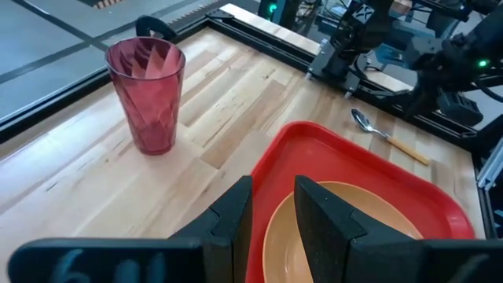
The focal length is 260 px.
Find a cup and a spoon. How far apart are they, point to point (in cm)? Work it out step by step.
Cup: pixel (145, 60), depth ≈ 34.1 cm
Spoon: pixel (358, 117), depth ≈ 56.6 cm
Difference in the image plane ≈ 38.4 cm
Depth difference = 56.6 - 34.1 = 22.5 cm
Total distance = √(difference in the image plane² + depth difference²) = √(38.4² + 22.5²) = 44.5 cm
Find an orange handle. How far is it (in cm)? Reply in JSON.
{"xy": [401, 145], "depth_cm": 54.6}
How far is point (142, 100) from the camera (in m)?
0.31
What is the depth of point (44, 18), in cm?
190.8
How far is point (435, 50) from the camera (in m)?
0.37
